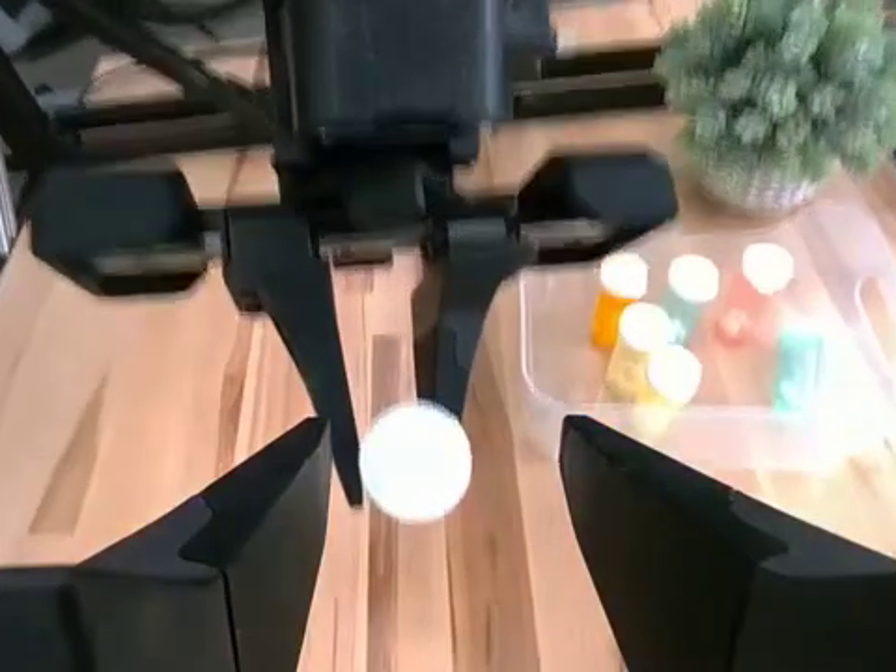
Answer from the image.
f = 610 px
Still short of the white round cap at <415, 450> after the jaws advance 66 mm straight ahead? No
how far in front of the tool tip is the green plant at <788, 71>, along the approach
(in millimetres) The green plant at <788, 71> lies ahead of the gripper tips, along the gripper axis, by 288 mm.
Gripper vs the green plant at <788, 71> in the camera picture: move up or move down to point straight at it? In the camera picture, the vertical way to aim at the green plant at <788, 71> is up.
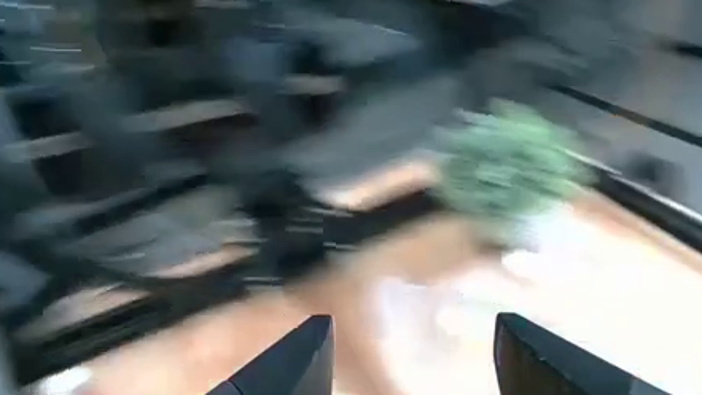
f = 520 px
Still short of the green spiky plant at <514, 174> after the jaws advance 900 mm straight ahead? No
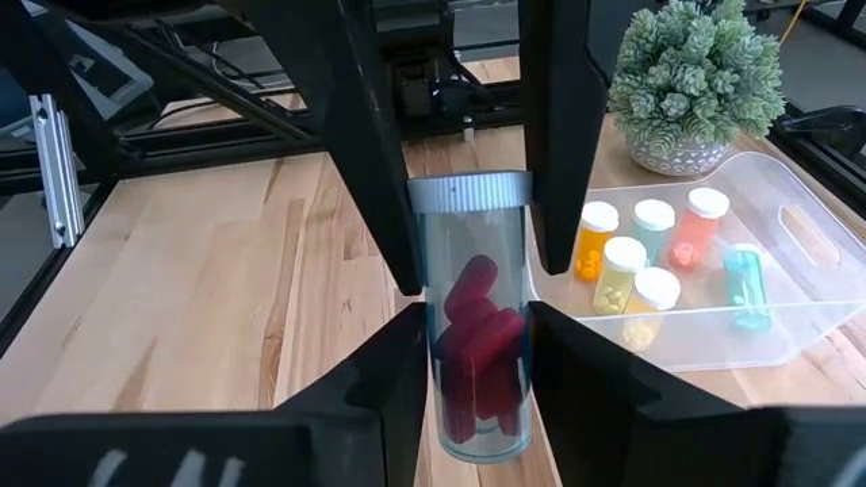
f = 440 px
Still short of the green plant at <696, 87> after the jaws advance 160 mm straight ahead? Yes
